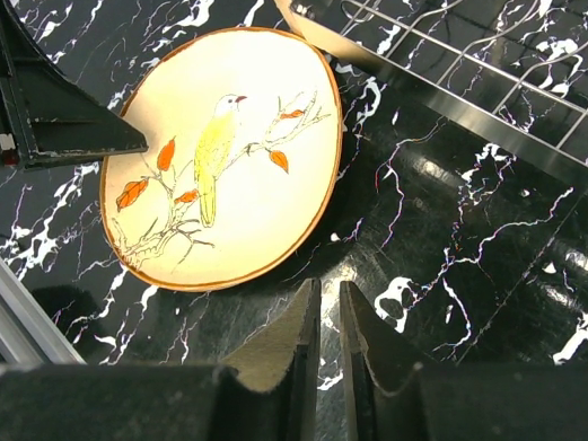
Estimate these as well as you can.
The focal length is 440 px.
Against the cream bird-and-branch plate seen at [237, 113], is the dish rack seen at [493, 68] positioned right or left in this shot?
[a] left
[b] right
b
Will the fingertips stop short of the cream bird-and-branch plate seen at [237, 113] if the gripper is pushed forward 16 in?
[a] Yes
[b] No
b
